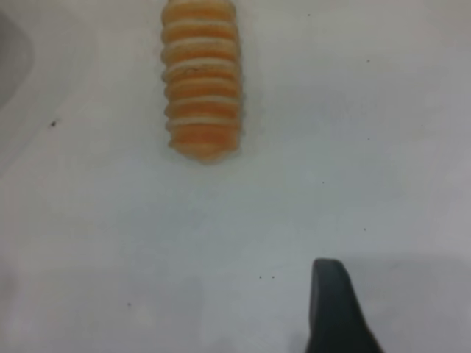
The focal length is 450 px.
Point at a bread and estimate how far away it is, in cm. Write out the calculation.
Position in the image: (200, 36)
Endpoints: (165, 81), (240, 79)
Apparent size = √((240 - 165)² + (81 - 79)²) = 75 px
True size ≈ 6.0 cm
Distance = focal length × true size / apparent size = 450 × 6.0 / 75 = 36.0 cm
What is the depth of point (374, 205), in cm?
34.5
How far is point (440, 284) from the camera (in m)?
0.326
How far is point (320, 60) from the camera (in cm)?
37.8
